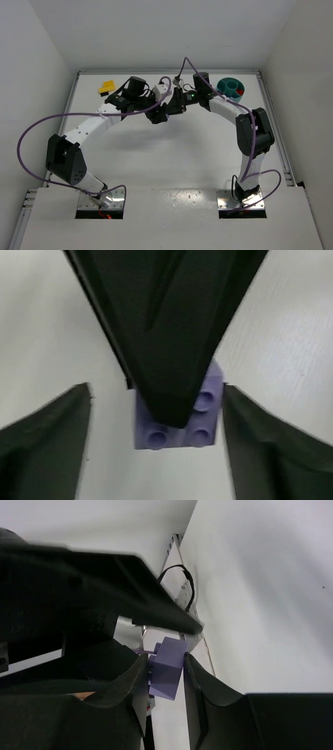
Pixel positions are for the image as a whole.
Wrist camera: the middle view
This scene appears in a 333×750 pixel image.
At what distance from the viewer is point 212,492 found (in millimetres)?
347

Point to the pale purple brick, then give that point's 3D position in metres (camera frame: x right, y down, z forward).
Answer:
(180, 439), at (0.005, 0.023, 0.132)

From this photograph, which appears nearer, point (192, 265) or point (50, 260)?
point (192, 265)

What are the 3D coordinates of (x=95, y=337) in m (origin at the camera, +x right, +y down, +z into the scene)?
(-0.066, -0.035, 0.338)

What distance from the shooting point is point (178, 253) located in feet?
0.334

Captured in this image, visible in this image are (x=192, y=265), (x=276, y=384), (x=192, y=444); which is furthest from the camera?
(x=276, y=384)

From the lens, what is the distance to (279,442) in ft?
0.285

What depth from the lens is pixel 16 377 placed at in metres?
0.331

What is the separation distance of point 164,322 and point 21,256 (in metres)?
0.276

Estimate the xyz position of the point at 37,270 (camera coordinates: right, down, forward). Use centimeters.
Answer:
(-12.1, -9.7, 33.3)

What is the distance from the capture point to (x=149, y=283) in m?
0.105

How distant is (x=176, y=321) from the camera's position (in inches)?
4.35

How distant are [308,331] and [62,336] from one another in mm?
240

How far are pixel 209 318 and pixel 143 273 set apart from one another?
0.025 meters

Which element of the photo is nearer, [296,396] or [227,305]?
[227,305]

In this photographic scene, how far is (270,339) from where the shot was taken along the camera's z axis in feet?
1.162

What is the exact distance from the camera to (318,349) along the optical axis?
0.359 metres

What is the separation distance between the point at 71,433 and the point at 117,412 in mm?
219
